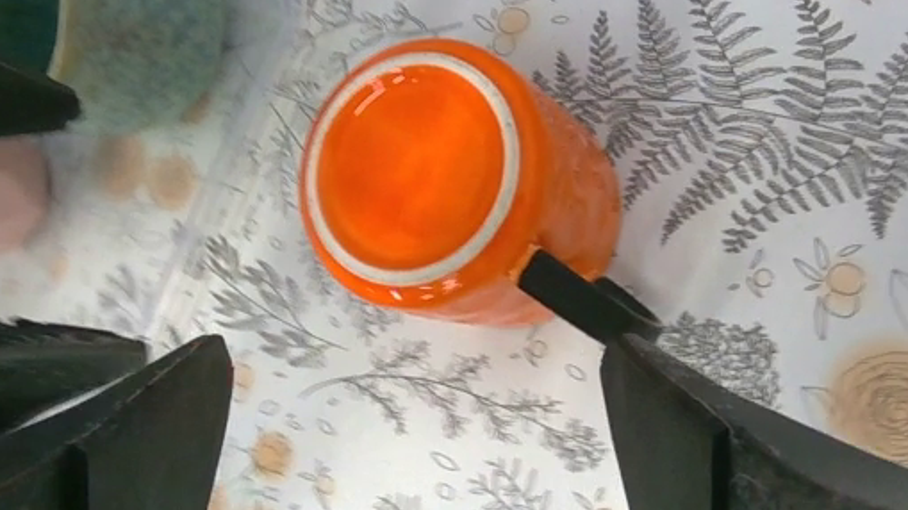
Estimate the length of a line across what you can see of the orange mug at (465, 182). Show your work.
True span ≈ 11.0 cm
Endpoints: (304, 161), (620, 203)
Span in the image = √((620 − 304)² + (203 − 161)²) = 319 px
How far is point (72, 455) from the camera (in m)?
0.09
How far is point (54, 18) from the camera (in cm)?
37.0
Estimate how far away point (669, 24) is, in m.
0.28
